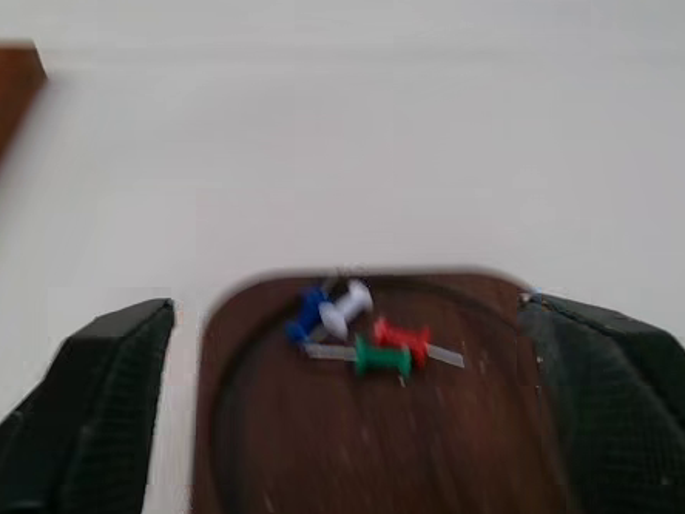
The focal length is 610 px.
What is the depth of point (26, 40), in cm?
24.8
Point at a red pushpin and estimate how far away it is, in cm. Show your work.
Pixel: (389, 335)
Edge pixels: (377, 322), (458, 367)
Size in pixels = sqrt((458 - 377)^2 + (367 - 322)^2) = 93 px
Actual size ≈ 2.3 cm
Depth = focal length * actual size / size in pixels = 610 * 2.3 / 93 = 15.1 cm
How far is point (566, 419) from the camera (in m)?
0.087
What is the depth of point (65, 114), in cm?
22.1
